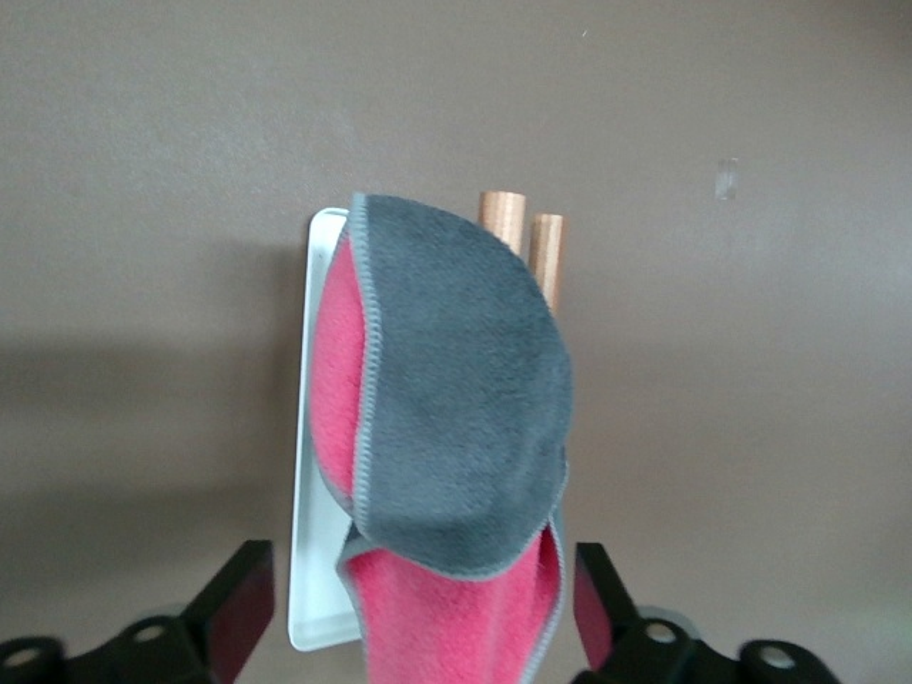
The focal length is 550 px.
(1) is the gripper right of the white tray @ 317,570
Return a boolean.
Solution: true
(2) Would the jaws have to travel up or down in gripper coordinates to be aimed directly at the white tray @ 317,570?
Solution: down
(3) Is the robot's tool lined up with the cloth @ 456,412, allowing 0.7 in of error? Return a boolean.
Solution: false
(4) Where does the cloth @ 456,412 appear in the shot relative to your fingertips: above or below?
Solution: above
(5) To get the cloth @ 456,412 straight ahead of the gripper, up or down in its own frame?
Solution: up
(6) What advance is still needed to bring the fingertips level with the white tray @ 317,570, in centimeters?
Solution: 13.0
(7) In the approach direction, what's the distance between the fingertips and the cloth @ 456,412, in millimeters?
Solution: 20
